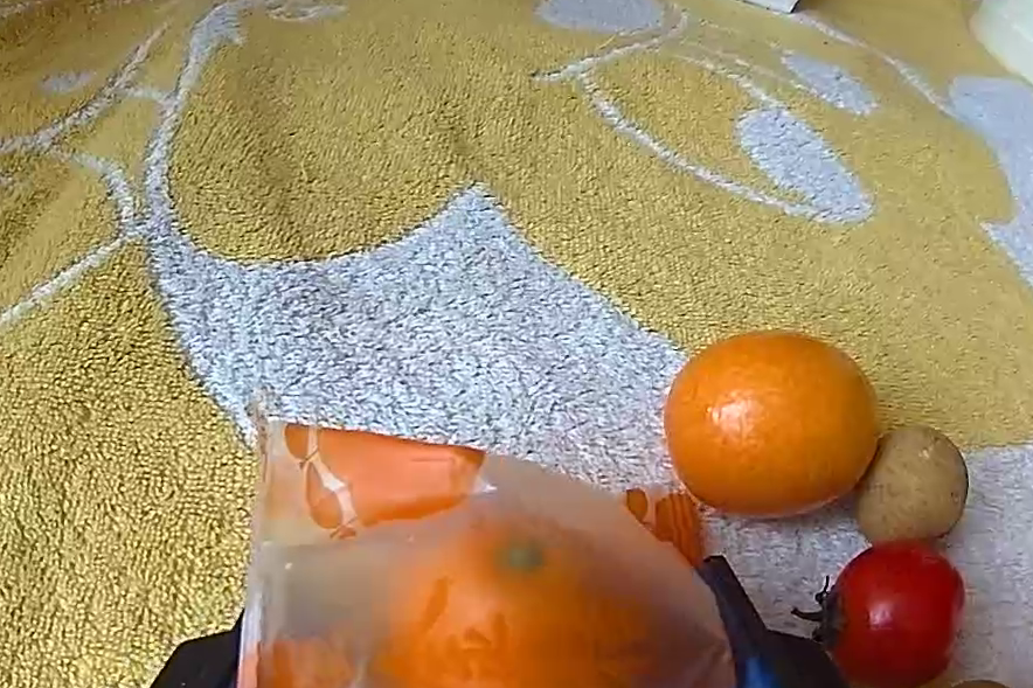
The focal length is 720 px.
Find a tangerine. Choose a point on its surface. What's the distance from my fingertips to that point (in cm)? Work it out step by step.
Where the fingertips would meet: at (496, 571), depth: about 13.1 cm
Tangerine: at (768, 417), depth: about 12.4 cm
Ahead = object depth - fingertip depth = 12.4 - 13.1 = -0.7 cm
Right of the fingertips: about 4.9 cm
Down from the fingertips: about -2.9 cm
Straight-line distance = sqrt(ahead^2 + right^2 + down^2) = sqrt((-0.7)^2 + 4.9^2 + (-2.9)^2) = 5.7 cm
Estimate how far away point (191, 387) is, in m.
0.149
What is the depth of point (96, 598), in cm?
11.9
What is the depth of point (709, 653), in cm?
9.1
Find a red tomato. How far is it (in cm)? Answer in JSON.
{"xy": [891, 612], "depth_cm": 10.9}
